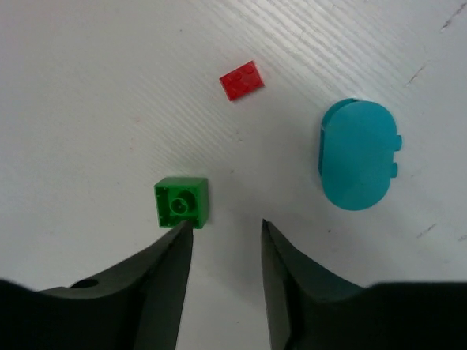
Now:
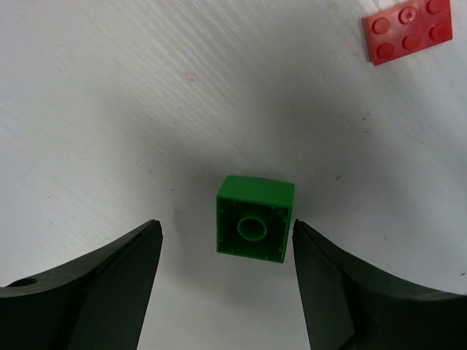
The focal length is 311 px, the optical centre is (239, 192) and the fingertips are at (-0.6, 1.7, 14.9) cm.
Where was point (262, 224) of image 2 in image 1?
[184, 201]
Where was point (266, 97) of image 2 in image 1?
[181, 126]
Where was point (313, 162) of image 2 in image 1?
[215, 162]
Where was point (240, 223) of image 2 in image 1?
[171, 203]
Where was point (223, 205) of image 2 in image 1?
[159, 192]
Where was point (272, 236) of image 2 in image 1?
[191, 210]
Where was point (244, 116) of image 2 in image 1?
[170, 139]
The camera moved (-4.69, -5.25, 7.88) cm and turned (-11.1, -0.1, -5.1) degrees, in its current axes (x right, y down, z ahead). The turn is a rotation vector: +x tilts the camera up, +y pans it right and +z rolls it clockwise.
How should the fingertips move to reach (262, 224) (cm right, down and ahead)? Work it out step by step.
Match in image 1: (184, 201)
Lens distortion: small
With the camera's turn undone = (184, 201) rotated by (11.1, 0.1, 5.1) degrees = (186, 135)
Disparity in y = 135 − 224 = -89 px
Pixels from centre = 135 − 192 = -57 px
Depth = (focal length × move down − pixels from centre × move ahead) / disparity = (311 × (-5.25) − (-57) × 7.88) / (-89) = (-1632.75 − (-449.16)) / (-89) = -1183.59 / (-89) = 13.3 cm
Right of the camera = (x − centre x) × depth / focal length = (262 − 239) × 13.3 / 311 = 1.0 cm
Down from the camera = (y − centre y) × depth / focal length = (224 − 192) × 13.3 / 311 = 1.4 cm
Offset = (right, down, depth) − fingertips = (1.0, 1.4, 13.3) − (-0.6, 1.7, 14.9) = (1.6, -0.3, -1.6) cm
Between the fingers? maybe
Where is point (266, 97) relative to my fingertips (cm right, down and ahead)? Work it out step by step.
Match in image 1: (181, 126)
Lens distortion: small
With the camera's turn undone = (181, 126) rotated by (11.1, 0.1, 5.1) degrees = (187, 54)
Disparity in x = 187 − 266 = -79 px
Pixels from centre = 187 − 239 = -52 px
Depth = (focal length × move right − pixels from centre × move ahead) / disparity = (311 × (-4.69) − (-52) × 7.88) / (-79) = (-1458.59 − (-409.76)) / (-79) = -1048.83 / (-79) = 13.3 cm
Right of the camera = (x − centre x) × depth / focal length = (266 − 239) × 13.3 / 311 = 1.2 cm
Down from the camera = (y − centre y) × depth / focal length = (97 − 192) × 13.3 / 311 = -4.1 cm
Offset = (right, down, depth) − fingertips = (1.2, -4.1, 13.3) − (-0.6, 1.7, 14.9) = (1.8, -5.8, -1.6) cm
Between the fingers? no
